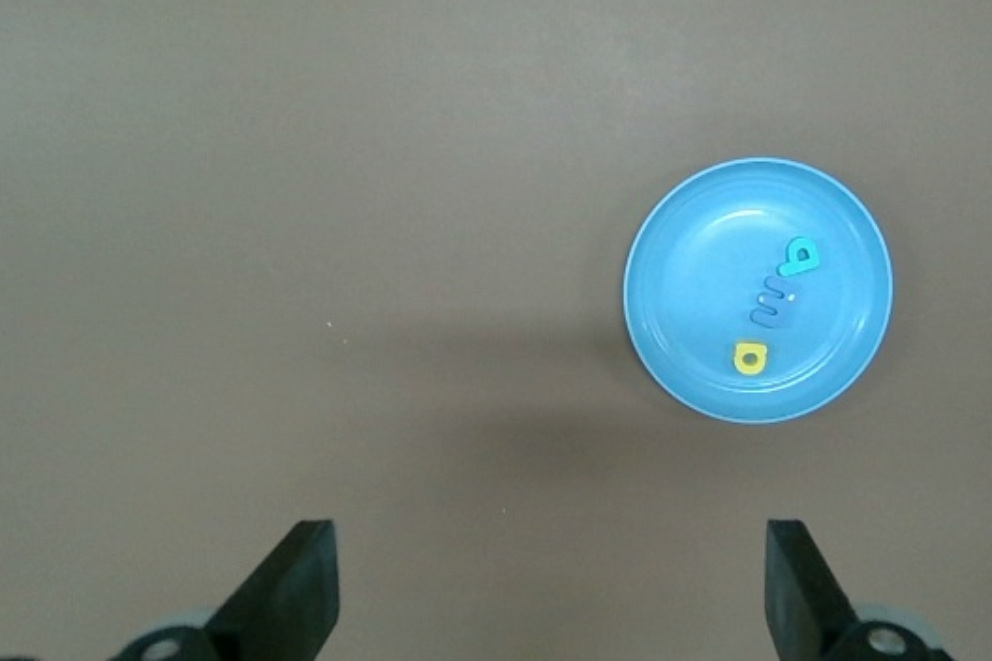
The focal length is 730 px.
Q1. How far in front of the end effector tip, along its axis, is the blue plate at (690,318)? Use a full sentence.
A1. The axial distance from the jaws to the blue plate at (690,318) is 389 millimetres.

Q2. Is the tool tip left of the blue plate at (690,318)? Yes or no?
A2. Yes

